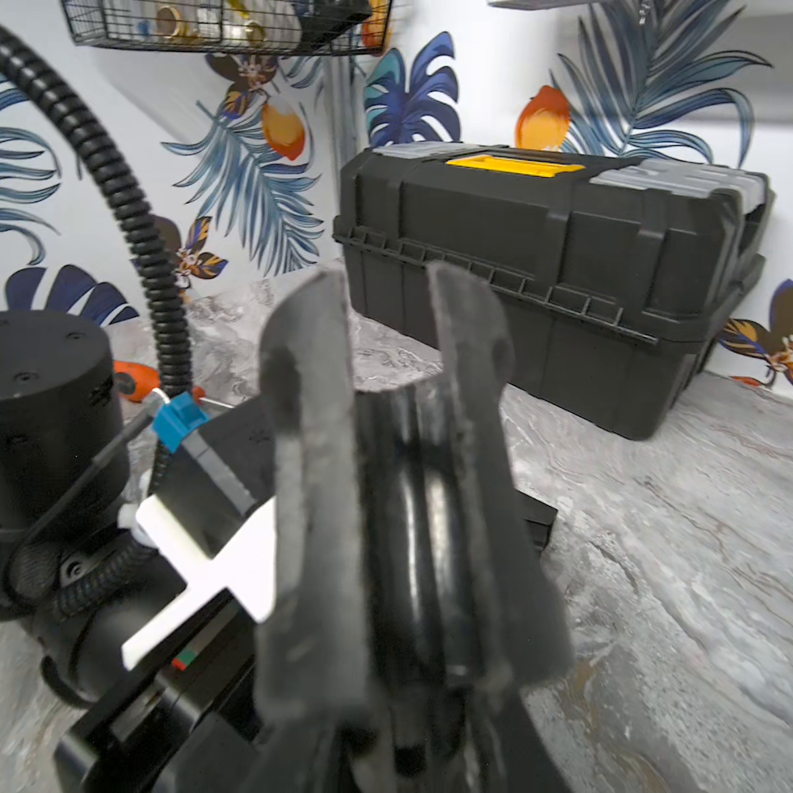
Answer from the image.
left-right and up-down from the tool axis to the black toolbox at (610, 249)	right: 148 millimeters, then up: 27 millimeters
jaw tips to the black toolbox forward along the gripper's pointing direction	278 millimeters
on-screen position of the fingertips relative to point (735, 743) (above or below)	above
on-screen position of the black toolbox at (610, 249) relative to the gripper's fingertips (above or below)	above
